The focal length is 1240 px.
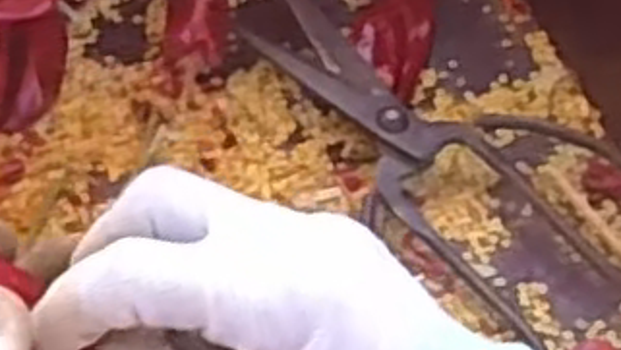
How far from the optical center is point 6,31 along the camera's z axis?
483 millimetres

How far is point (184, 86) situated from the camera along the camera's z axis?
495 mm

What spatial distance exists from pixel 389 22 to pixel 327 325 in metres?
0.219

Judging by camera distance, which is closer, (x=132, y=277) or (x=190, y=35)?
(x=132, y=277)

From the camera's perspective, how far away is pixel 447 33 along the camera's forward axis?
20.60 inches

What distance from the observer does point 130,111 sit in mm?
488

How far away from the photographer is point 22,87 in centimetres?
47.5

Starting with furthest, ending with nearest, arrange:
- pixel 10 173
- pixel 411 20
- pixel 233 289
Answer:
pixel 411 20, pixel 10 173, pixel 233 289

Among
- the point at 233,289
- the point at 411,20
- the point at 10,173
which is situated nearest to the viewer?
the point at 233,289

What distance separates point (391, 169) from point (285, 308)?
14.8cm

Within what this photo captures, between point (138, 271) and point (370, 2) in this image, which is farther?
point (370, 2)

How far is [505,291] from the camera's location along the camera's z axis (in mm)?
442

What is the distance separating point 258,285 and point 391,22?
22.0cm

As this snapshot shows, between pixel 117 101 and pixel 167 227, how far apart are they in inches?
6.31

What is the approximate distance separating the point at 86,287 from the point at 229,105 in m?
0.176

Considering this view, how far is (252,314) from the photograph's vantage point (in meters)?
0.322

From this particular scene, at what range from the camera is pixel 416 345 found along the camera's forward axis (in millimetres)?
336

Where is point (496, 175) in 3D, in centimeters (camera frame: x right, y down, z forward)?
(7.0, 0.0, 46.9)

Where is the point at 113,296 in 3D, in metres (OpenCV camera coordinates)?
(-0.052, 0.032, 0.326)

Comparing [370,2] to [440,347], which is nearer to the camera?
[440,347]

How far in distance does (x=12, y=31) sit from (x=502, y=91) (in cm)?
19.6

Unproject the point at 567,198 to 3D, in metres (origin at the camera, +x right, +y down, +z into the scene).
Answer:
(0.095, 0.009, 0.464)

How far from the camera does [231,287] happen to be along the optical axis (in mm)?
322
